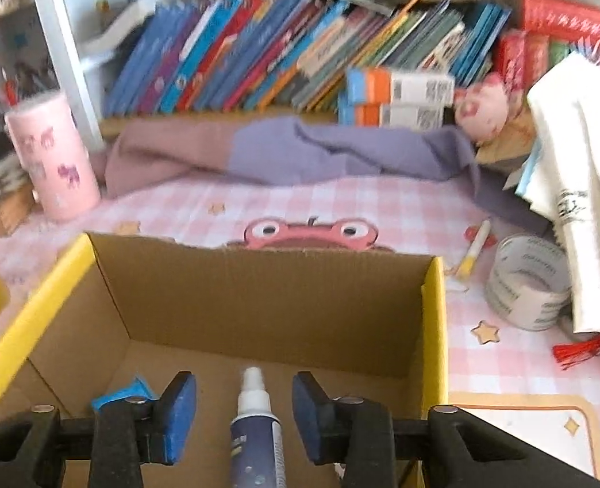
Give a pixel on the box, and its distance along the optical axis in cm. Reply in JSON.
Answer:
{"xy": [434, 333], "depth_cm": 19.8}

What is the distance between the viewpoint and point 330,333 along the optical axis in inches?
11.19

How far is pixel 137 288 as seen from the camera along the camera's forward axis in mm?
294

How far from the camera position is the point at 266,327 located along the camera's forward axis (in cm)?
29.3

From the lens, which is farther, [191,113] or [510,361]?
[191,113]

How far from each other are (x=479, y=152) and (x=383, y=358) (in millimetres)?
336

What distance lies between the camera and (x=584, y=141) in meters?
0.351

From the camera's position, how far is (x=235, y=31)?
572mm

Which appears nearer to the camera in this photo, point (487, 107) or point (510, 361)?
point (510, 361)

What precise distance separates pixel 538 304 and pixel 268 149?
351 mm

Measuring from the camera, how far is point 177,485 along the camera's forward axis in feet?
0.787

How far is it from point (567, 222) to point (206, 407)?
13.19 inches

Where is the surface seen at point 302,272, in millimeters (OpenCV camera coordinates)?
(1, 17, 257)

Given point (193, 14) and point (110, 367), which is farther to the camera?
point (193, 14)

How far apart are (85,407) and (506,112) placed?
0.579m

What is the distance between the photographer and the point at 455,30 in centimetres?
51.3

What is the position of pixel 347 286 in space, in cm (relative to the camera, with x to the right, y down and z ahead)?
(2.9, 2.5, 25.6)

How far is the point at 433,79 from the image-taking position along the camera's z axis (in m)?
0.516
